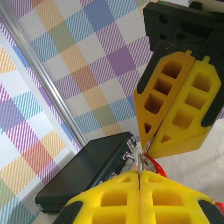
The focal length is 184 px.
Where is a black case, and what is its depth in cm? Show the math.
Position in the image: (84, 172)
Endpoints: (35, 201), (133, 138)
Size in the image = sqrt((133 - 35)^2 + (201 - 138)^2) = 117 px
True size: about 33.8 cm
Depth = focal length * true size / size in the image = 184 * 33.8 / 117 = 53.2 cm
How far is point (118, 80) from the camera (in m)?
0.71
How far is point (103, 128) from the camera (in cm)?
81.5
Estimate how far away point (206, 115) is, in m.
0.10
